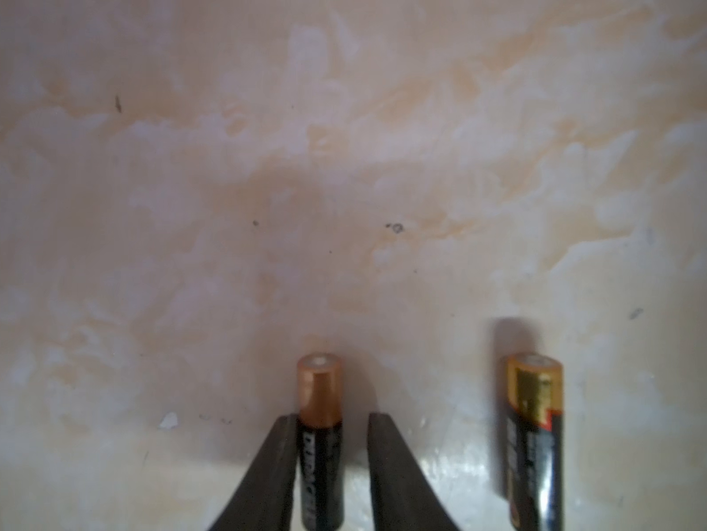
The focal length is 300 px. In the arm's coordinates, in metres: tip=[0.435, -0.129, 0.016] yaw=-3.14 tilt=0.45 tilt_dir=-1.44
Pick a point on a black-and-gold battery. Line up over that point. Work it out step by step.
Black-and-gold battery: pixel (534, 371)
Where the gripper would land: (330, 431)
Offset right in the image ≈ 0.058 m
Offset up in the image ≈ 0.022 m
Image right, in the arm's axes = (cos(yaw), sin(yaw)) = (cos(-3.14), sin(-3.14)) = (-1.000, -0.002)
Image up, in the arm's axes = (-sin(yaw), cos(yaw)) = (0.002, -1.000)
Move = offset right × image right + offset up × image up = 0.058 × (-1.000, -0.002) + 0.022 × (0.002, -1.000) = (-0.058, -0.022) m
Goal = tip + move = (0.435, -0.129) + (-0.058, -0.022) = (0.377, -0.151) m
Length of the move = √((-0.058)² + (-0.022)²) = 0.062 m
Lined up already (within 0.02 m)? 0.062 ≥ 0.02, so no
